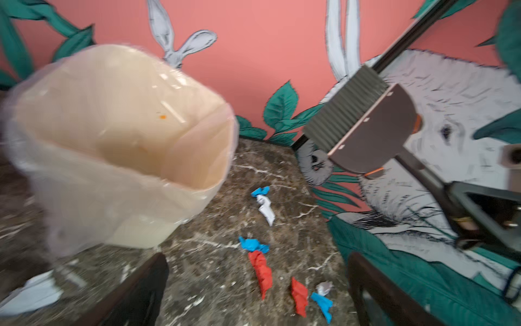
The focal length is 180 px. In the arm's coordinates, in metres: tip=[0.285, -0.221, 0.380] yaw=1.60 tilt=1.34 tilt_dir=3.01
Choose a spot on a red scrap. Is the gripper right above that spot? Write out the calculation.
Red scrap: pixel (263, 270)
Where the gripper would land: below the picture
Gap right in the picture ≈ 0.257 m
Gap up in the picture ≈ 0.128 m
Picture right, in the arm's axes = (cos(yaw), sin(yaw)) = (cos(1.60), sin(1.60)) = (-0.029, 1.000)
Picture up, in the arm's axes = (-sin(yaw), cos(yaw)) = (-1.000, -0.029)
Move = gap right × picture right + gap up × picture up = 0.257 × (-0.029, 1.000) + 0.128 × (-1.000, -0.029) = (-0.135, 0.253) m
New position = tip + move = (0.285, -0.221) + (-0.135, 0.253) = (0.150, 0.032) m
Length of the move = √((-0.135)² + 0.253²) = 0.287 m
Lined up (within 0.02 m)? 0.287 ≥ 0.02, so no
